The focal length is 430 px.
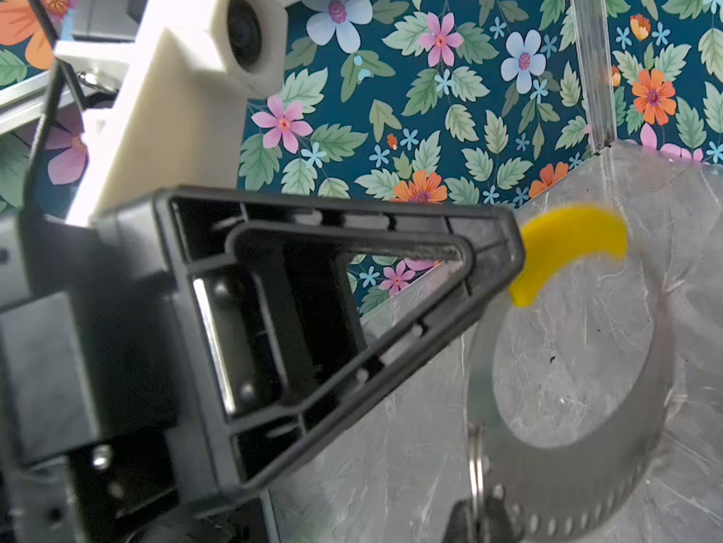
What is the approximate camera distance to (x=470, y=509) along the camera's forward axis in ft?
0.274

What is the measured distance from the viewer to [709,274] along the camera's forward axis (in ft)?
1.381

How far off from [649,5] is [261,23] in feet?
2.173

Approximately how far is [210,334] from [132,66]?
0.075 m

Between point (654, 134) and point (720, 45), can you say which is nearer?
point (720, 45)

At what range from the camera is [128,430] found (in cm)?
9.5

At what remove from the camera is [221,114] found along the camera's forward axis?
6.00 inches

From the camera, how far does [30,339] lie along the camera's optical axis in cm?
9.5

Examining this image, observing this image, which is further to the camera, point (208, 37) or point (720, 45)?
point (720, 45)

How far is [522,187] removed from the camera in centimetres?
76.0

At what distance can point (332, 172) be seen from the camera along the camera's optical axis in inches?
25.64

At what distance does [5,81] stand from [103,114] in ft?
1.511

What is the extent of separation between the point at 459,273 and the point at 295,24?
1.818 feet

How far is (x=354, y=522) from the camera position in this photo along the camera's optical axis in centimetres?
44.5

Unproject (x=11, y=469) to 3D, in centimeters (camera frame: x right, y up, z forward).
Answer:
(-5.7, -3.1, 9.3)

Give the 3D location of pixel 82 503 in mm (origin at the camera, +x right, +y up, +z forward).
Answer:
(-46, -38, 91)

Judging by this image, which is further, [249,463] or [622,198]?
[622,198]
